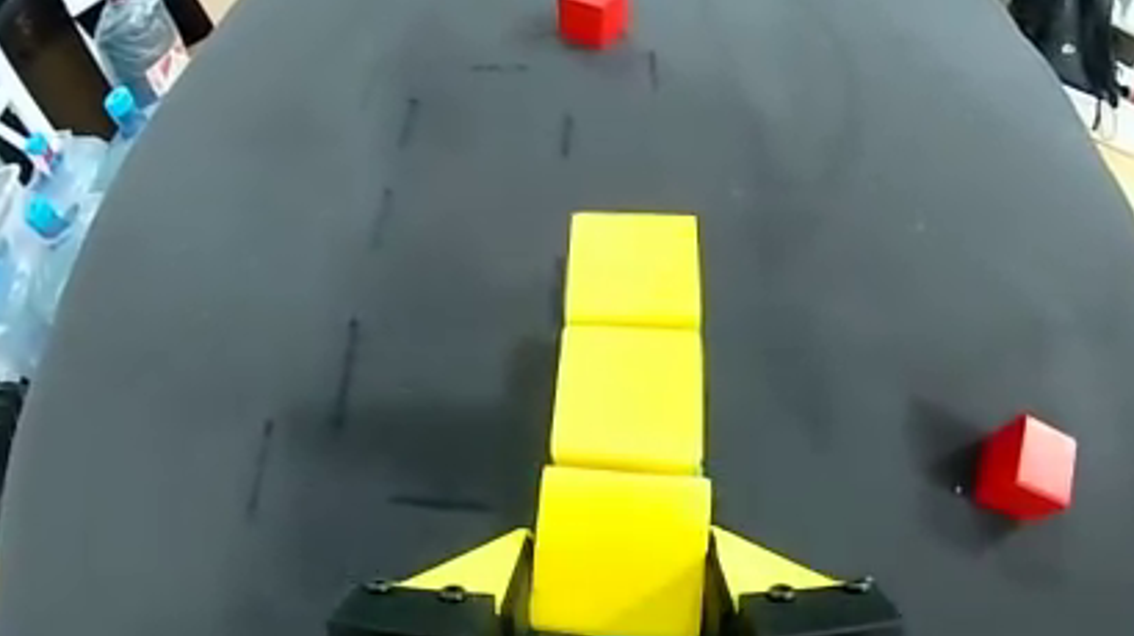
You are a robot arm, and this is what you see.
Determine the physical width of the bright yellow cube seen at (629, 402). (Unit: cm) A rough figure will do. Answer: 3 cm
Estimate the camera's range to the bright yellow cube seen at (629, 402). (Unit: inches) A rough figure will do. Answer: 5 in
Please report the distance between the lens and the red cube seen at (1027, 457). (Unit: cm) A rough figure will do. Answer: 17 cm
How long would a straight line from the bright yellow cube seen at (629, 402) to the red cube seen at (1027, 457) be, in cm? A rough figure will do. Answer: 17 cm
